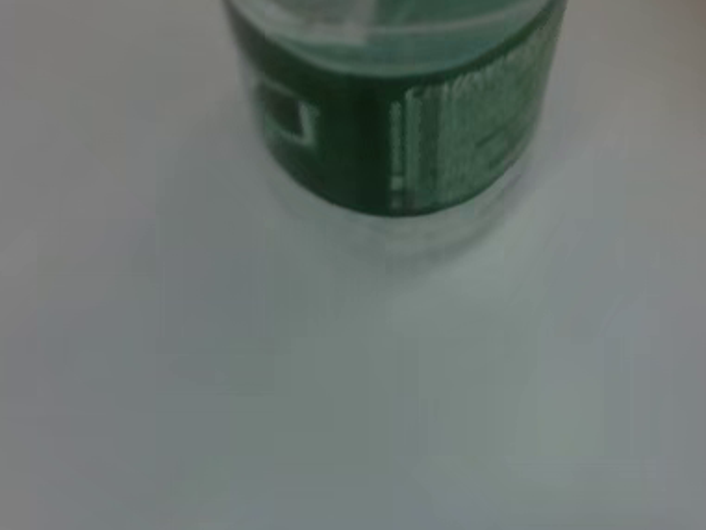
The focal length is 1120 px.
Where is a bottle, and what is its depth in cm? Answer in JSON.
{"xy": [393, 95], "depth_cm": 17.8}
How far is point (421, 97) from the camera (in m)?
0.180
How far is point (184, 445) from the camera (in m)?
0.243
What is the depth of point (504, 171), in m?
0.223
